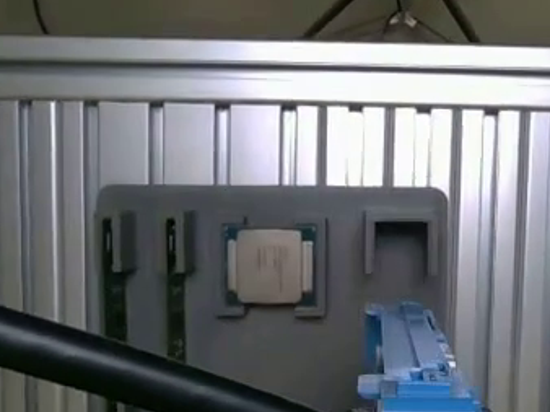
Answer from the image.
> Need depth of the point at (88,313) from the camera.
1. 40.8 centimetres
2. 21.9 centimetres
1
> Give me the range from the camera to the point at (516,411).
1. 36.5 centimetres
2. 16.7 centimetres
1
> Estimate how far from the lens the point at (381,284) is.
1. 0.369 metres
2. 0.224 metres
1
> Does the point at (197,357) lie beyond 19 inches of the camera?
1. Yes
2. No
2
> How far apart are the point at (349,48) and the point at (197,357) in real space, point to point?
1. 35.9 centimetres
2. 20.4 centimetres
2
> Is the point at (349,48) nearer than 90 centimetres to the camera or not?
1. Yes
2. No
1
